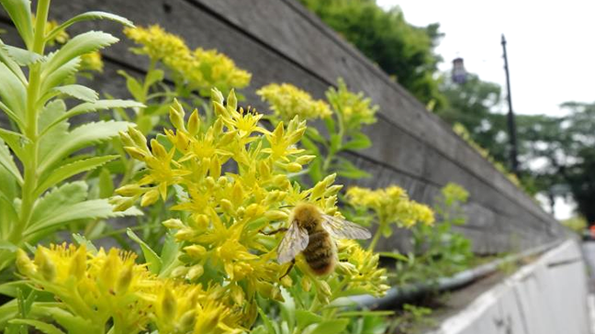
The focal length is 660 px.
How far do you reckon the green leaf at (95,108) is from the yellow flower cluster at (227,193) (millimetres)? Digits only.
40
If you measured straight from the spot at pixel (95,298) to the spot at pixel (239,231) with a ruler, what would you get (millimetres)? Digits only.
30
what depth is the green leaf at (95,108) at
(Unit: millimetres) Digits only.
149
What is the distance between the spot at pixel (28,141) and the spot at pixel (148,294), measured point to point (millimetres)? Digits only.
51
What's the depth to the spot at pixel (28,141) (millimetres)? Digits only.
149
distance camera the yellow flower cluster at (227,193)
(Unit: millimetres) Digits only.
134
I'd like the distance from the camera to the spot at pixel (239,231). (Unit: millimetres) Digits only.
132
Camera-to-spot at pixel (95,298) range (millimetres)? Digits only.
126
